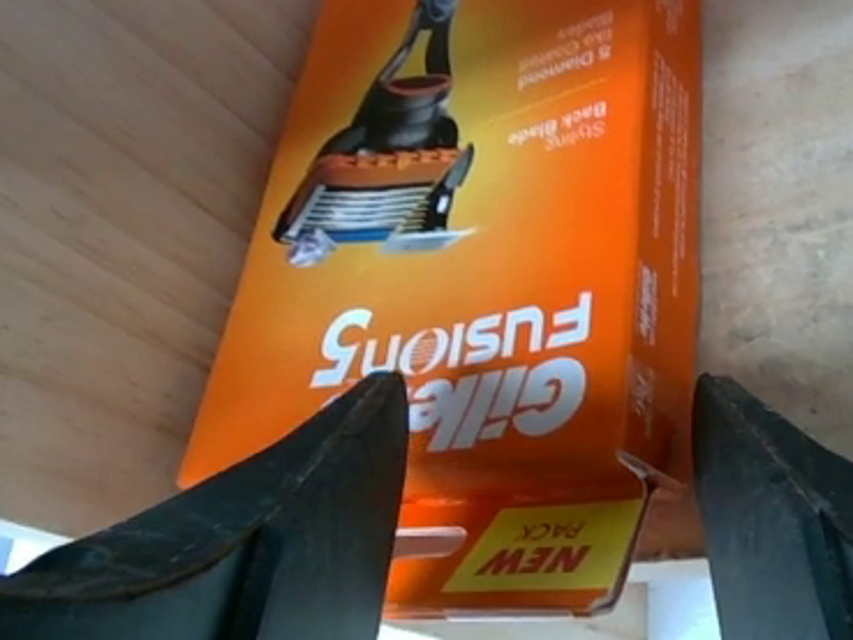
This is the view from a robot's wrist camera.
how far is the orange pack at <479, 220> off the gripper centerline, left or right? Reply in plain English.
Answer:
My estimate is 1.0 cm left.
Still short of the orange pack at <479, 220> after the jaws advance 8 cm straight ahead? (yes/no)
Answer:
No
